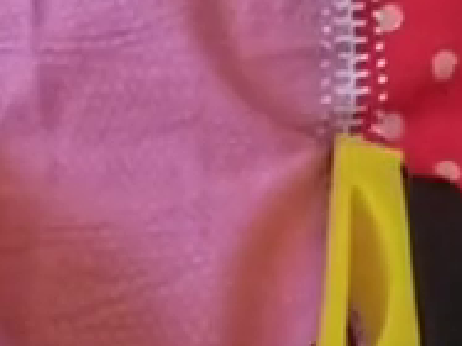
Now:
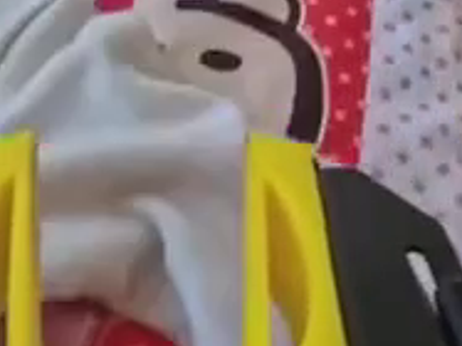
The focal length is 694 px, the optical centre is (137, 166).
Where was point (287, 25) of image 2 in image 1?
out of view
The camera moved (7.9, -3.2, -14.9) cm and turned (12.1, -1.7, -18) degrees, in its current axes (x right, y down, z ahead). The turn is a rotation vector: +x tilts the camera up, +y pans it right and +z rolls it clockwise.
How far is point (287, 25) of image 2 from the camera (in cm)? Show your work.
Match in image 1: out of view, so can't triangulate
Estimated depth: about 43.1 cm
